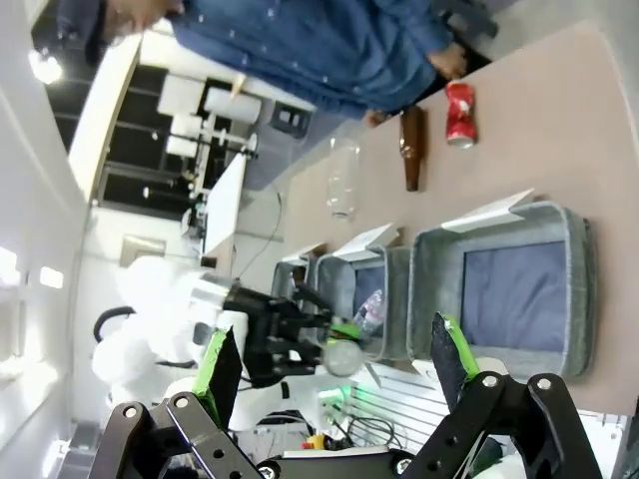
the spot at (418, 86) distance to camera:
0.828 m
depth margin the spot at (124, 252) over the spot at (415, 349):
4.826 m
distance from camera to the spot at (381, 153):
0.893 m
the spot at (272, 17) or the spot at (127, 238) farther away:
the spot at (127, 238)
